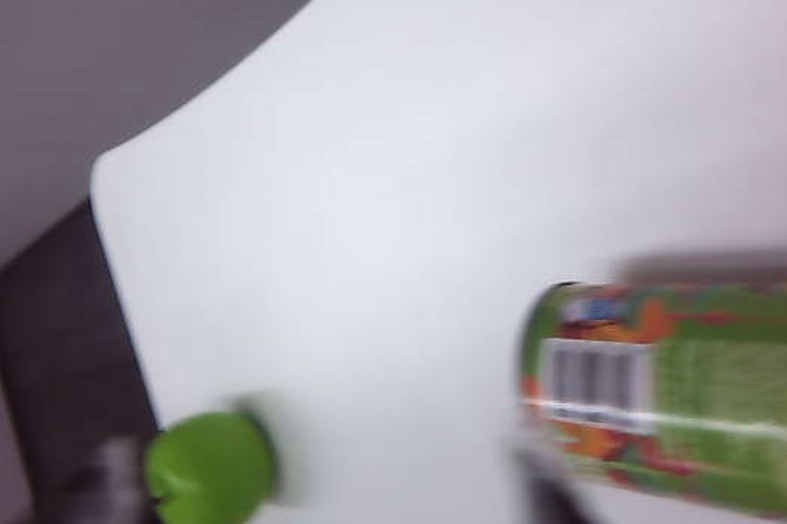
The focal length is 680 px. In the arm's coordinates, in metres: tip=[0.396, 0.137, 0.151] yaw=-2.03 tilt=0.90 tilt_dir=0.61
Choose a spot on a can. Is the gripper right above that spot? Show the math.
Can: at (694, 406)
Spot straight below the gripper: (747, 277)
Error right in the picture ≈ 0.001 m
Error up in the picture ≈ -0.031 m
Picture right, in the arm's axes = (cos(yaw), sin(yaw)) = (cos(-2.03), sin(-2.03)) = (-0.443, -0.896)
Picture up, in the arm's axes = (-sin(yaw), cos(yaw)) = (0.896, -0.443)
Move = error right × picture right + error up × picture up = 0.001 × (-0.443, -0.896) + (-0.031) × (0.896, -0.443) = (-0.028, 0.013) m
Target = tip + move = (0.396, 0.137) + (-0.028, 0.013) = (0.368, 0.150) m
Distance to move = √((-0.028)² + 0.013²) = 0.031 m
Lined up (within 0.02 m)? 0.031 ≥ 0.02, so no
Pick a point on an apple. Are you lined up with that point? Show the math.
Apple: at (210, 474)
Spot straight below the gripper: (747, 277)
Error right in the picture ≈ -0.284 m
Error up in the picture ≈ -0.188 m
Picture right, in the arm's axes = (cos(yaw), sin(yaw)) = (cos(-2.03), sin(-2.03)) = (-0.443, -0.896)
Picture up, in the arm's axes = (-sin(yaw), cos(yaw)) = (0.896, -0.443)
Move = error right × picture right + error up × picture up = -0.284 × (-0.443, -0.896) + (-0.188) × (0.896, -0.443) = (-0.043, 0.338) m
Target = tip + move = (0.396, 0.137) + (-0.043, 0.338) = (0.353, 0.475) m
Distance to move = √((-0.043)² + 0.338²) = 0.341 m
Lined up (within 0.02 m)? 0.341 ≥ 0.02, so no
